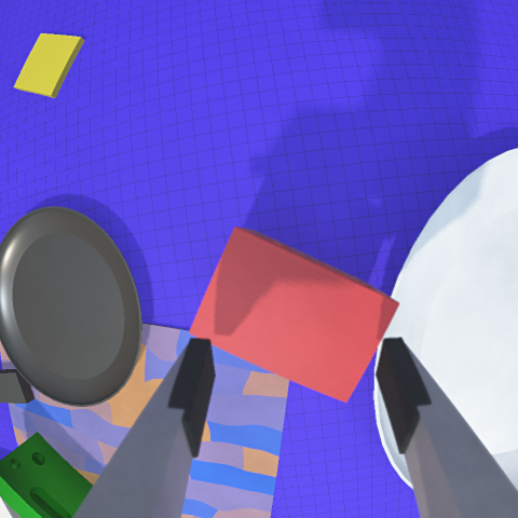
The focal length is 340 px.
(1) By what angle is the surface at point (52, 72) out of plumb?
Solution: 90°
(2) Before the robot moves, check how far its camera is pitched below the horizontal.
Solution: 83°
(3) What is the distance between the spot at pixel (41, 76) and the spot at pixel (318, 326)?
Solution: 280 mm
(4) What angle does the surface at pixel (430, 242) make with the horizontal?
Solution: 39°
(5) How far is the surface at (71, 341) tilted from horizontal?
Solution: 0°
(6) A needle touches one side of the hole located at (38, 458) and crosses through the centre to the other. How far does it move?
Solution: 13 mm
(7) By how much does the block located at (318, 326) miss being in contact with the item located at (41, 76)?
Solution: 194 mm
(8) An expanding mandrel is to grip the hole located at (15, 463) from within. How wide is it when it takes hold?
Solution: 10 mm
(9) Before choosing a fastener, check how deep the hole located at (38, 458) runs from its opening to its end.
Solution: 11 mm
